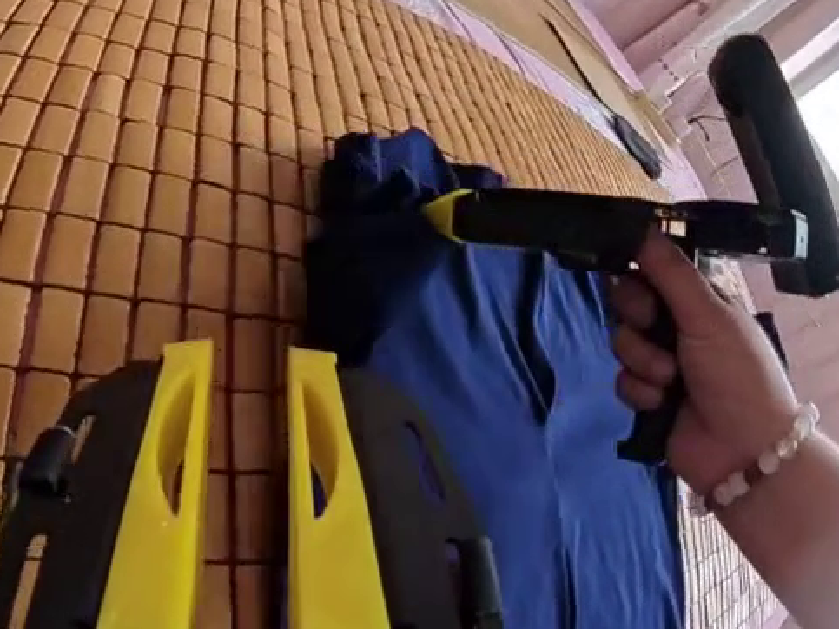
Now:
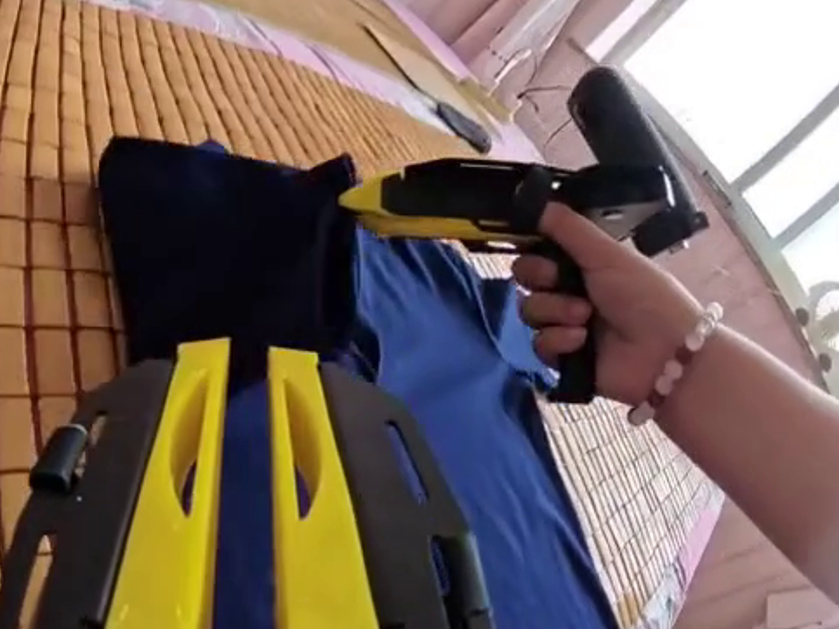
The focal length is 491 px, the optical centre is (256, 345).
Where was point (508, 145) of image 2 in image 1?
[674, 171]
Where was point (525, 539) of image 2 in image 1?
[636, 601]
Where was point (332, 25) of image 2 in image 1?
[517, 14]
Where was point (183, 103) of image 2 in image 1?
[383, 81]
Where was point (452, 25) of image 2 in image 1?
[627, 29]
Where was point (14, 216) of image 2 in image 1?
[219, 184]
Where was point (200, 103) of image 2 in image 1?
[400, 83]
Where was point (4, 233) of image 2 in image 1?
[208, 201]
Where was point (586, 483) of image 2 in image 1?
[696, 554]
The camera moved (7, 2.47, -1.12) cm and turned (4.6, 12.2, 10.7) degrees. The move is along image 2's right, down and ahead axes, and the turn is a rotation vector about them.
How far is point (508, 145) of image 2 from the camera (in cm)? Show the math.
Match in image 1: (674, 171)
Lens distortion: too large to triangulate
Depth ≈ 135.7 cm
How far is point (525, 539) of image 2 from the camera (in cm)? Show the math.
Match in image 1: (636, 601)
Lens distortion: too large to triangulate
Depth ≈ 44.9 cm
